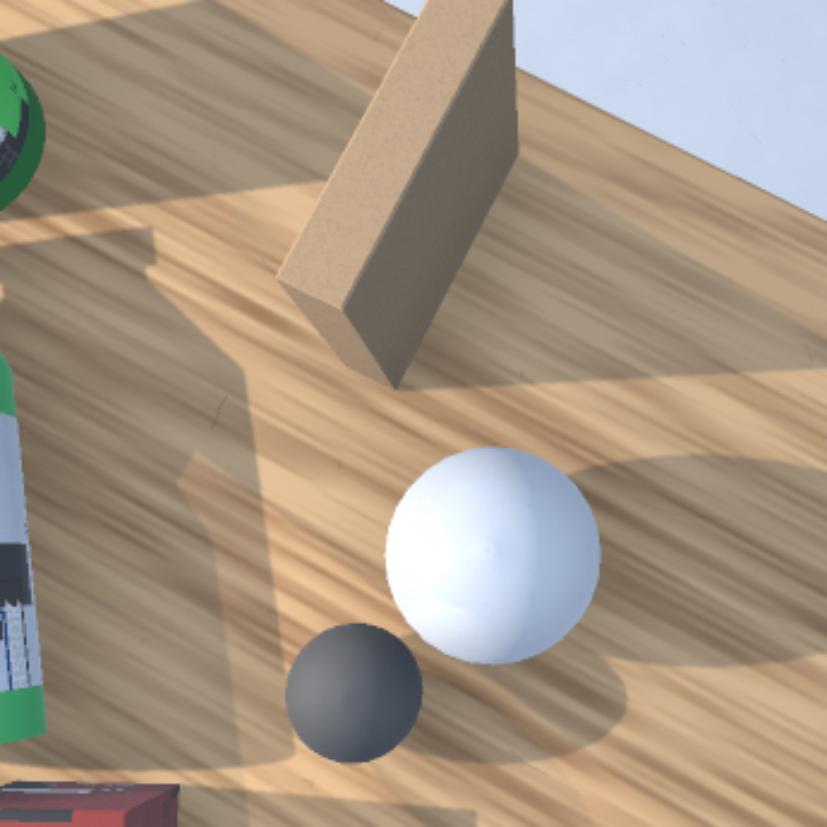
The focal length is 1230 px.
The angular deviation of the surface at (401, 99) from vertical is 90 deg.
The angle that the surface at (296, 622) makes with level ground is 0 deg.
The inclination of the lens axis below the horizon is 80 deg.
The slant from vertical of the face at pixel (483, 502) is 65 deg.
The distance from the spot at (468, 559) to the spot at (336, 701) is 6.2 cm.
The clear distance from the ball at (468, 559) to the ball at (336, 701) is 0.8 cm.
